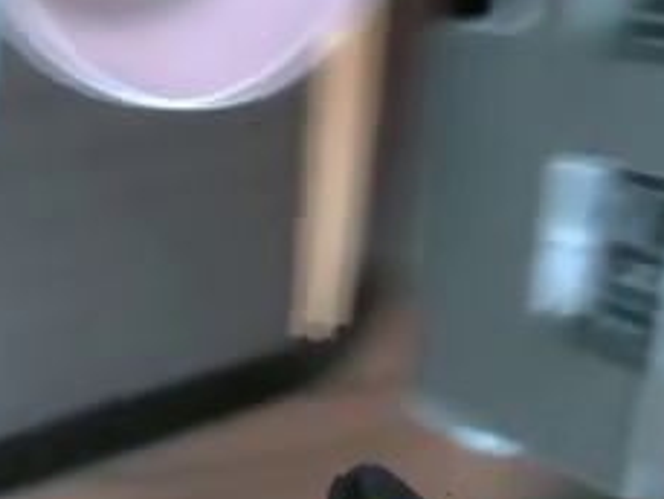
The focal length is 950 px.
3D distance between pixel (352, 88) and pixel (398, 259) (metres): 0.073
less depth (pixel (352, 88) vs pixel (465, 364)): pixel (352, 88)
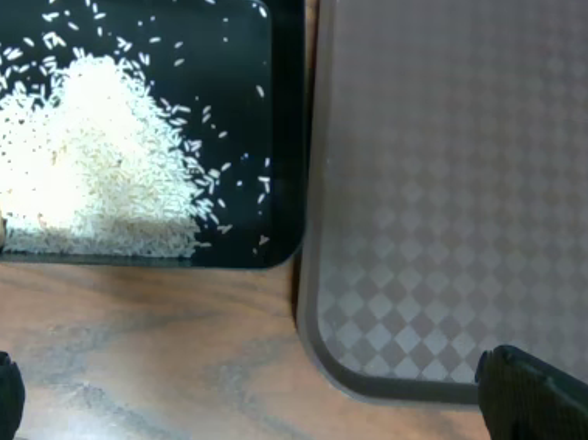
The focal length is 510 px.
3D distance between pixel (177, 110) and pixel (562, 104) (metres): 0.262
